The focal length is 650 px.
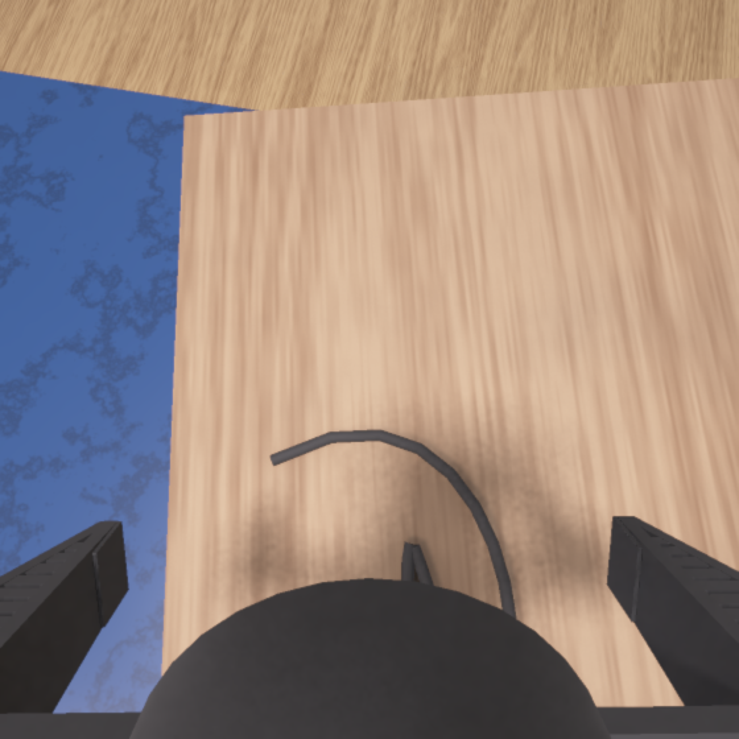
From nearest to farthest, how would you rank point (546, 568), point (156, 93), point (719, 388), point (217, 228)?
point (546, 568), point (719, 388), point (217, 228), point (156, 93)

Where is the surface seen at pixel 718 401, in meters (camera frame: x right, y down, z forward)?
(0.181, 0.017, 0.335)

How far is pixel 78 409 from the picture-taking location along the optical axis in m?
0.35

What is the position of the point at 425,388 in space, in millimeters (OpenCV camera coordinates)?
(30, 10, 343)

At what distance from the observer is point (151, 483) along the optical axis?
334mm

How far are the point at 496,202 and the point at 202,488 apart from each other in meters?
0.23

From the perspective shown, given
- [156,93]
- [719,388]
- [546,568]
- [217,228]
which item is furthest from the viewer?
[156,93]

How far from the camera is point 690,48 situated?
1.32 meters

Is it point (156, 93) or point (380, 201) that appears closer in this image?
point (380, 201)

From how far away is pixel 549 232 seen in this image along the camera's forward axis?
36.7 cm

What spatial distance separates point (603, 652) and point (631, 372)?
0.14 metres

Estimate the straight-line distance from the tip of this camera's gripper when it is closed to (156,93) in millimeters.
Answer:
1415

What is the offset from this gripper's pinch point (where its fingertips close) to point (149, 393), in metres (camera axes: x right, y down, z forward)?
(-0.118, -0.029, 0.201)

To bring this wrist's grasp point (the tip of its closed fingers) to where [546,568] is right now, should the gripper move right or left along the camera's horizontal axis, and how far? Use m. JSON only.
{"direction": "right", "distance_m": 0.086}

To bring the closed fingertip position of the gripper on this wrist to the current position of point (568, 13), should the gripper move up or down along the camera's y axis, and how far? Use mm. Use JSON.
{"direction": "up", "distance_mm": 790}

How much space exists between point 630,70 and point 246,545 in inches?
53.03

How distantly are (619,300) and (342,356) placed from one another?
154 mm

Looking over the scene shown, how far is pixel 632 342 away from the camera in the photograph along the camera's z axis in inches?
13.63

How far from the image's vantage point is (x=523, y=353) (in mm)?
347

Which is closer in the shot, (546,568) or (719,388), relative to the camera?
(546,568)

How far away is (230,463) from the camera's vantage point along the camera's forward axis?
1.100 ft

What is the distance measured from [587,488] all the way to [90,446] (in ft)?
0.84

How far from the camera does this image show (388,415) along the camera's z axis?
0.34m

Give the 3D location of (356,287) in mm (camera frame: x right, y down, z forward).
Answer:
(-7, -46, 362)

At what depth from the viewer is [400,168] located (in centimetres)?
38.3

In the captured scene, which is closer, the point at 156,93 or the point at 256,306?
the point at 256,306

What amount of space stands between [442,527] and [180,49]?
1368 mm
